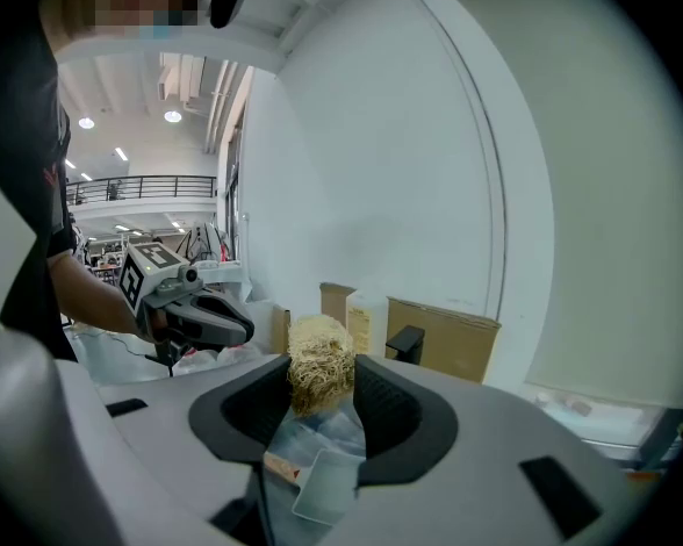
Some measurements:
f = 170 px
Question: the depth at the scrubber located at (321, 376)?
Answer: approx. 0.098 m

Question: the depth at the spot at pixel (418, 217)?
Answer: approx. 0.420 m

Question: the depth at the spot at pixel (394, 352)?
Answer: approx. 0.449 m

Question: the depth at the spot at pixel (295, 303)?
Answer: approx. 0.960 m

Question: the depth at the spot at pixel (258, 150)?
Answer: approx. 1.319 m

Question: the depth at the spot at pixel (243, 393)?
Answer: approx. 0.059 m

